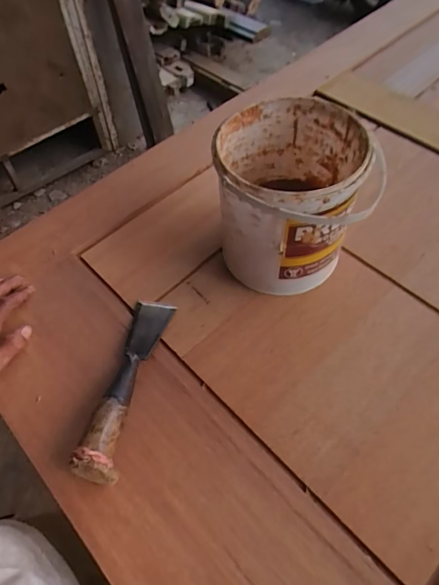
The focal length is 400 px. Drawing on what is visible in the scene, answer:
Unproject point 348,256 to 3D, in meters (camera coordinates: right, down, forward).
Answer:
(0.191, -0.053, 0.597)

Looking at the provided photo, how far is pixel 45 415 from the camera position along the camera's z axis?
0.493m

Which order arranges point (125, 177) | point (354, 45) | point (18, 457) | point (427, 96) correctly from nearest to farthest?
1. point (125, 177)
2. point (427, 96)
3. point (354, 45)
4. point (18, 457)

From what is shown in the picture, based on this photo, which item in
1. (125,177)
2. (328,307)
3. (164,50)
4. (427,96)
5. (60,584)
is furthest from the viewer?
(164,50)

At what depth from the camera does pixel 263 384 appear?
50.9 cm

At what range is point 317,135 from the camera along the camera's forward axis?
0.540 metres

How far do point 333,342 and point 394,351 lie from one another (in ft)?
0.257

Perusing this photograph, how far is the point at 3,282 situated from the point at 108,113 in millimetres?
1472

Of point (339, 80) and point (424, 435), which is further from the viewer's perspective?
point (339, 80)

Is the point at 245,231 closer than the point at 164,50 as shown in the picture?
Yes

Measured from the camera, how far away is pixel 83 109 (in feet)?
5.521

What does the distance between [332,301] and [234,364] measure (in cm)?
16.6

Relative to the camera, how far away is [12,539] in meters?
0.443

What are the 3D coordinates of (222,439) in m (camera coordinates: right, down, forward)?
(0.003, 0.171, 0.470)

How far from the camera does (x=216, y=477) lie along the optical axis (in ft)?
1.470

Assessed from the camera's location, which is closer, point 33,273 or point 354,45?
point 33,273

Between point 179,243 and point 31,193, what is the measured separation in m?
1.422

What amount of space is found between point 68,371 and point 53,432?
7.7cm

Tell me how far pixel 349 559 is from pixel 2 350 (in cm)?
46.3

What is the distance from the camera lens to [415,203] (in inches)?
25.83

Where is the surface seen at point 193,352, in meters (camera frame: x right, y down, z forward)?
(-0.034, 0.080, 0.537)

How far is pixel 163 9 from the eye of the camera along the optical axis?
2076mm

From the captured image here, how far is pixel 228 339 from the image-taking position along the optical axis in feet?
1.787
